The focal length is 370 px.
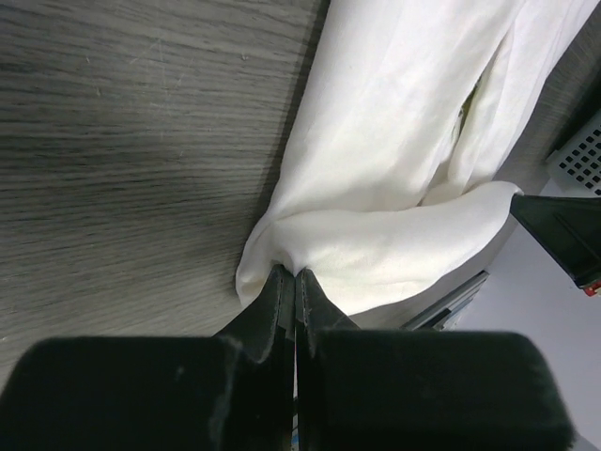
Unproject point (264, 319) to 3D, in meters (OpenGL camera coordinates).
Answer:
(-0.009, -0.022, -0.088)

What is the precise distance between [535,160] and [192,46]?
1.657 feet

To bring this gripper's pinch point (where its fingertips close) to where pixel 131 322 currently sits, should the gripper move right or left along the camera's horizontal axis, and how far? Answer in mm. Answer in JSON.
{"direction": "left", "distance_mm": 59}

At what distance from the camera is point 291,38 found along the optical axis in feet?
0.37

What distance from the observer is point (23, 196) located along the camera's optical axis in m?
0.09

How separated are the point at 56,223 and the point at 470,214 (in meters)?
0.22

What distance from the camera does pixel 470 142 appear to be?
0.23m

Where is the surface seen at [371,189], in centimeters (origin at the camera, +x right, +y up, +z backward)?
(3.5, 1.9, -18.3)

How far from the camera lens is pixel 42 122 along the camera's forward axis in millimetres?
81

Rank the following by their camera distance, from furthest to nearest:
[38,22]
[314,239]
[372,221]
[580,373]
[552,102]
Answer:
[580,373] → [552,102] → [372,221] → [314,239] → [38,22]

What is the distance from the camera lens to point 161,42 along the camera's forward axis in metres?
0.09

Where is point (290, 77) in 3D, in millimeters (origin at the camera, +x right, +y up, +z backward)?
(-4, 50, -122)

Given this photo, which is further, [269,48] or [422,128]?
[422,128]

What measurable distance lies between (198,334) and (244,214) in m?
0.06

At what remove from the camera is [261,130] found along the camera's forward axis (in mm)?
126

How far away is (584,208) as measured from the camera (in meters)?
0.29

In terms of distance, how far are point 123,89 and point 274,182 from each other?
68mm

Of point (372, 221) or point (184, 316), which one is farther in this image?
point (372, 221)

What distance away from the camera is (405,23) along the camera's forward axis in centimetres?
14.0

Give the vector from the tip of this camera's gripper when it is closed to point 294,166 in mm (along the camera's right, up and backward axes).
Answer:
(1, 41, 10)

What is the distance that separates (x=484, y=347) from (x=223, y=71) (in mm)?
98

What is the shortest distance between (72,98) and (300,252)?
8.7 cm

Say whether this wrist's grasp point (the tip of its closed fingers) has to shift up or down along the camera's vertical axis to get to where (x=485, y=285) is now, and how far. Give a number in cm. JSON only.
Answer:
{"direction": "down", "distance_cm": 10.7}

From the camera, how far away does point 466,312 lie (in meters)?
0.83

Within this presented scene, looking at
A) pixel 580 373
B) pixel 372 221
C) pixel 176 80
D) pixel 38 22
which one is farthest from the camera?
pixel 580 373

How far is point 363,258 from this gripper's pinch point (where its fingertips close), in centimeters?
3.6

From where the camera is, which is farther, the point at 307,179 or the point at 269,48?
the point at 307,179
